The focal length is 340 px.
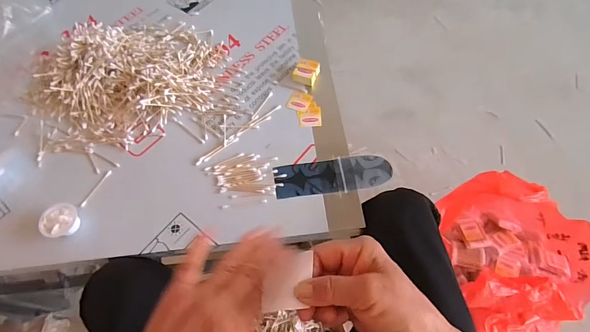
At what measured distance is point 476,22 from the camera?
1.37 metres

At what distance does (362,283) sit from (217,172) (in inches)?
14.90

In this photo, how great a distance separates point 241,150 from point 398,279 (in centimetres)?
39.7

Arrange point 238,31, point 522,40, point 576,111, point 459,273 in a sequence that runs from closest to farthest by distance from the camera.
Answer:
point 238,31 < point 459,273 < point 576,111 < point 522,40

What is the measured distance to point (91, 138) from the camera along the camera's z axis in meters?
0.61

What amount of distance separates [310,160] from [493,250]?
533 millimetres

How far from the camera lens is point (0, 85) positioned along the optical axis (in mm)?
656

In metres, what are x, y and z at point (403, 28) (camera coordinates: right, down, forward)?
(0.440, -0.558, 1.398)

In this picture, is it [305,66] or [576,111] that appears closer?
[305,66]

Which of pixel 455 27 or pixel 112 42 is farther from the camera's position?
pixel 455 27

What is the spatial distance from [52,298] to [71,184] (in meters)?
0.55

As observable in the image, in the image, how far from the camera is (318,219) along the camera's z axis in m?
0.53

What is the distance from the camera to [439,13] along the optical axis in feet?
4.63

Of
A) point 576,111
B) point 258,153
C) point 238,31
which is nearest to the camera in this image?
point 258,153

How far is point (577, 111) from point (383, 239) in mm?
1023

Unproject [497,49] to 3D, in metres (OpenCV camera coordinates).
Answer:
(0.746, -0.430, 1.276)

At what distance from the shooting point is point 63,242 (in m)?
0.53

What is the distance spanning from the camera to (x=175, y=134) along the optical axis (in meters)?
0.62

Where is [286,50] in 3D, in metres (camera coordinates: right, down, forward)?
(-0.018, -0.241, 0.712)

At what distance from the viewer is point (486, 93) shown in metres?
1.19

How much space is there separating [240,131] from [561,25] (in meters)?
1.36

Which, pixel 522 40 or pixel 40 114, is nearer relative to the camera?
pixel 40 114

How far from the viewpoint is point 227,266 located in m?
0.29
